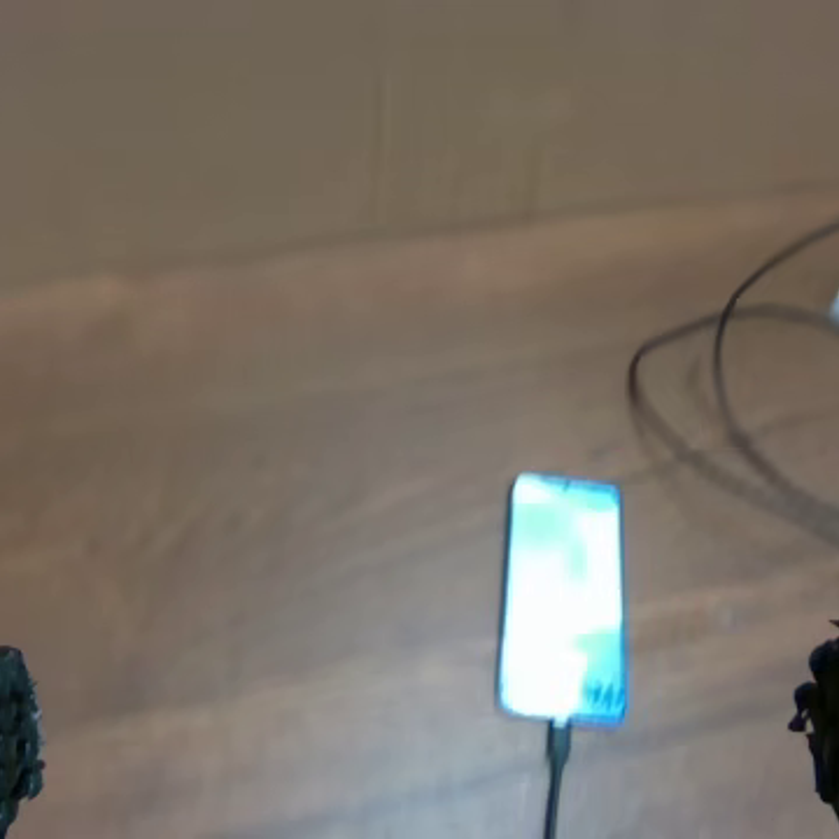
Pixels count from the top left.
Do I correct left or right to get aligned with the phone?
right

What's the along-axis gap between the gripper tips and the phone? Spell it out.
twenty-eight centimetres

